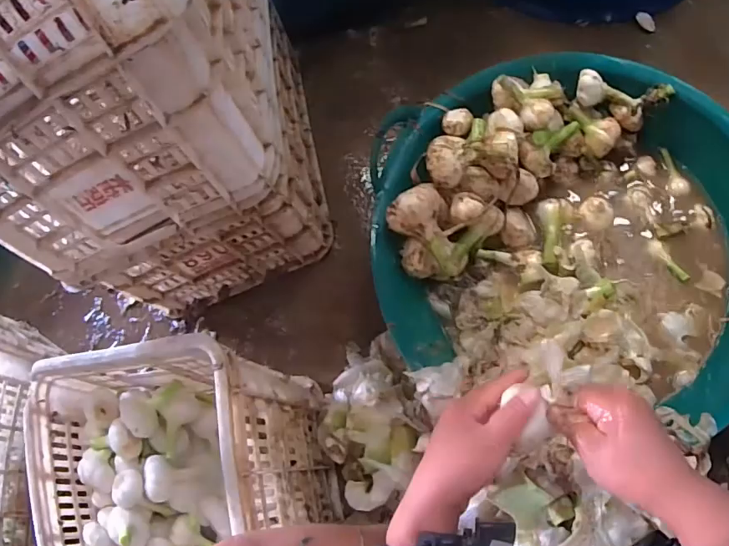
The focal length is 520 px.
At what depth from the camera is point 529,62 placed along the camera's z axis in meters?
0.685

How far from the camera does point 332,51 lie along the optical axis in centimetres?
103.0

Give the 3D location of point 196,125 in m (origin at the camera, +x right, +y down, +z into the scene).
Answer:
(-0.164, -0.134, 0.453)

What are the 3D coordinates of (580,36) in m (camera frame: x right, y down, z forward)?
(0.412, -0.491, 0.900)

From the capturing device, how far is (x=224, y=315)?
0.870 m

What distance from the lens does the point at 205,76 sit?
0.420 metres

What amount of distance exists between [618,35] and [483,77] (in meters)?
0.449

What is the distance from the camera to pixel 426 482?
1.102ft

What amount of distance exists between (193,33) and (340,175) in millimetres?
513

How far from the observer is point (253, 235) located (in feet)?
2.383

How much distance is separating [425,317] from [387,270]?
8.1 centimetres

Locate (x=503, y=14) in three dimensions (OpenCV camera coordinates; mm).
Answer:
(259, -542, 944)

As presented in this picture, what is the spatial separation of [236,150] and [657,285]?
0.565m

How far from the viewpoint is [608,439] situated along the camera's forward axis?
1.020 feet

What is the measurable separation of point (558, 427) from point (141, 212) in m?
0.480

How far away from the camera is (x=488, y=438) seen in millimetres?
341

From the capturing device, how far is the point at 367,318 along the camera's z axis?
0.794 meters
